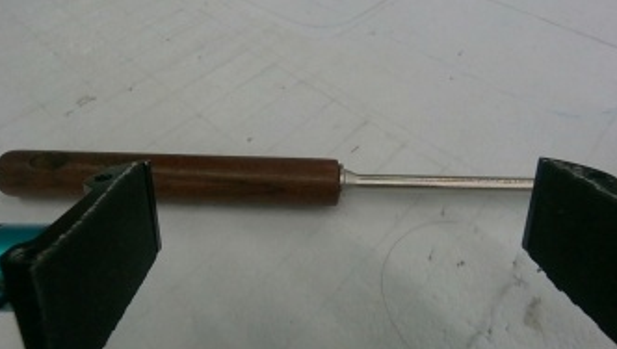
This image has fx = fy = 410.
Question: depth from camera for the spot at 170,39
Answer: The spot at 170,39 sits about 0.212 m away.

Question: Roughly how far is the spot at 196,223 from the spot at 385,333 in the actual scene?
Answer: Roughly 0.072 m in a straight line.

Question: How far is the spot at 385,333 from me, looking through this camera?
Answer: About 0.118 m.

